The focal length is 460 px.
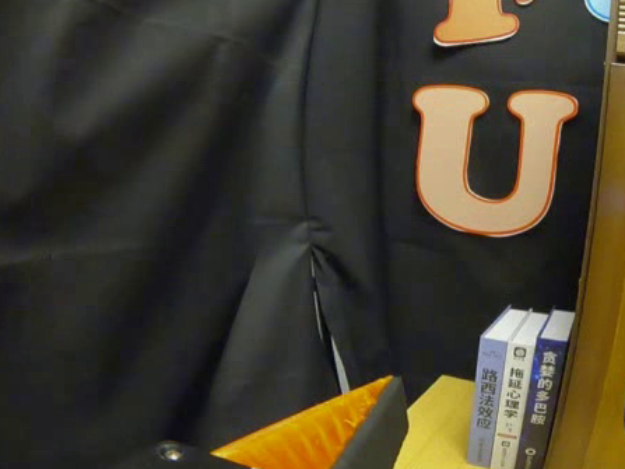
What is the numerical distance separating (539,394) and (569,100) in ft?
1.877

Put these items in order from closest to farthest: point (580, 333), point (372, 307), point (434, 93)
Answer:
point (580, 333) → point (434, 93) → point (372, 307)

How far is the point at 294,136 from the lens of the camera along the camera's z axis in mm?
903

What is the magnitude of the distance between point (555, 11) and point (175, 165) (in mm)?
747

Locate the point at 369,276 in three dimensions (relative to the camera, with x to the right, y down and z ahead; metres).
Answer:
(0.124, 0.105, 0.995)

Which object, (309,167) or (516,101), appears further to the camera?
(309,167)

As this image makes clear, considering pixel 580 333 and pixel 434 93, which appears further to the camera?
pixel 434 93

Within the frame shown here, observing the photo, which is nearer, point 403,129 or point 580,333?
point 580,333

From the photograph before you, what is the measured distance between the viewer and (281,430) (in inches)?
4.93

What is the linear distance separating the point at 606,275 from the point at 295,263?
68.6cm

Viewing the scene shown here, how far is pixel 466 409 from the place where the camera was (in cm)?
72.7

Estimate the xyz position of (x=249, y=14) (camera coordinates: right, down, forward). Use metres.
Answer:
(-0.158, -0.441, 0.756)

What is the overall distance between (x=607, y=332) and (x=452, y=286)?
0.576m

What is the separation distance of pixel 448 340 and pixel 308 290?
1.070ft

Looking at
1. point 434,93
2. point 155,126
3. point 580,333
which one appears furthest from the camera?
point 434,93

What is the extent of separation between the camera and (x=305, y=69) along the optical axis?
35.41 inches

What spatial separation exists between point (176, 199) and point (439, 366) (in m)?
0.679

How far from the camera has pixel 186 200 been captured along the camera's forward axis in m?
0.729

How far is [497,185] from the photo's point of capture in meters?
0.776

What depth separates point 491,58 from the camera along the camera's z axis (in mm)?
734

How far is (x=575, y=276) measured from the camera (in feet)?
2.374

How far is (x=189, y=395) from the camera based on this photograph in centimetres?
77.0

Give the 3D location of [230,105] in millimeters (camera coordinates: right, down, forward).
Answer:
(-163, -245, 776)
